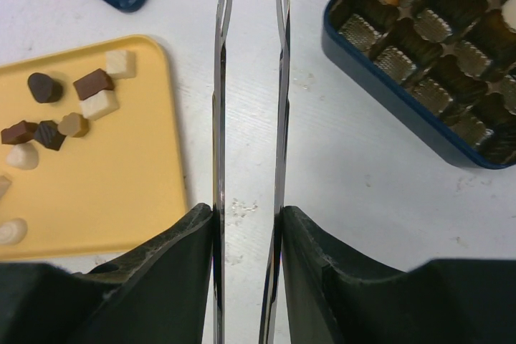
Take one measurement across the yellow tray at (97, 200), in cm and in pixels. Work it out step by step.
Actual size ≈ 22.4 cm
Edge pixels: (47, 56), (73, 254)
Apparent size = √((73 − 47)² + (254 − 56)²) = 200 px
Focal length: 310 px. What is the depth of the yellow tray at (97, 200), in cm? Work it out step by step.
Depth = focal length × actual size ÷ apparent size = 310 × 22.4 ÷ 200 = 34.7 cm
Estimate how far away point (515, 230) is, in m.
0.270
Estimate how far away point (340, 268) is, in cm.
7.2
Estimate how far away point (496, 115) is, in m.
0.249
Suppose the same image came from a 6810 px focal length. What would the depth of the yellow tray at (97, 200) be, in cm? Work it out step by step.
Depth = focal length × actual size ÷ apparent size = 6810 × 22.4 ÷ 200 = 762.7 cm
